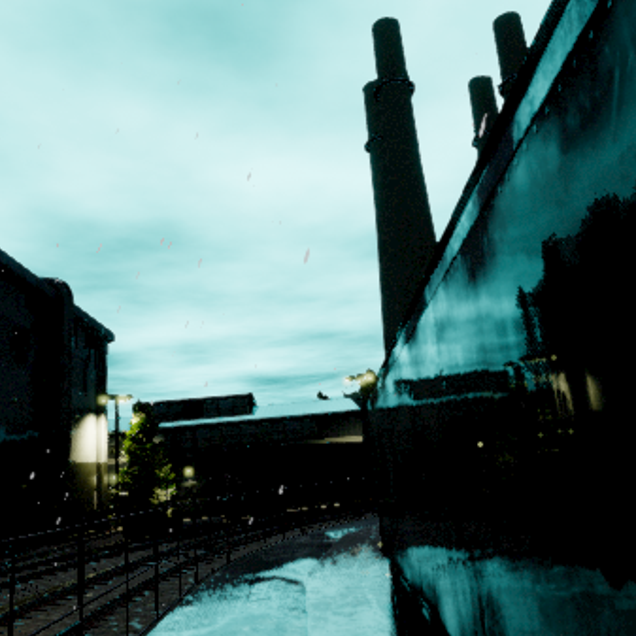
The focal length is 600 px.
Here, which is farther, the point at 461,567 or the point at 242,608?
the point at 242,608

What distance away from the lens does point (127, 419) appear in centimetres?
6157

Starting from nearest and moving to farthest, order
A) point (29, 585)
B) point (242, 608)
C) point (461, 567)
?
point (461, 567)
point (242, 608)
point (29, 585)

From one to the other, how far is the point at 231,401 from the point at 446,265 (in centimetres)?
5397

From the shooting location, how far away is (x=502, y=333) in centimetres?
274

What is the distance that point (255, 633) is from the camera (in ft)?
35.6

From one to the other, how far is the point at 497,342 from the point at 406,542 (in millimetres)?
5066

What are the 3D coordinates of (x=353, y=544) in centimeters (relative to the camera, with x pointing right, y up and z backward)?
(123, -761, -2022)

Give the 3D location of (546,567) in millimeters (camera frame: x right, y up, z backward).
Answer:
(934, -1019, -2432)

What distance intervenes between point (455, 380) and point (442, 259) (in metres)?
0.77

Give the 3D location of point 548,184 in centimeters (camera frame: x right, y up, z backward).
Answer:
(81, 47, -208)

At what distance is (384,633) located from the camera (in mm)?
8972

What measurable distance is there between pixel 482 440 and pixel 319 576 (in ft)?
41.3

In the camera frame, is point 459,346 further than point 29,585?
No

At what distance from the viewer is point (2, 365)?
113 feet

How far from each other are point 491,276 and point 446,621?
3.40 m

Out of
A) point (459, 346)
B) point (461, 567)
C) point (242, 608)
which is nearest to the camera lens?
point (459, 346)

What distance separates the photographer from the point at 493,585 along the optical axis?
3303 millimetres

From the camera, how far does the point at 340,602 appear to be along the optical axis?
1139 cm

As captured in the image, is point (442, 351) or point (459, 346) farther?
point (442, 351)

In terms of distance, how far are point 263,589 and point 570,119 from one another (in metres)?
14.6

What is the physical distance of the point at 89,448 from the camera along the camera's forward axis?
46999mm

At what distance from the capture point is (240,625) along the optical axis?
11.1m
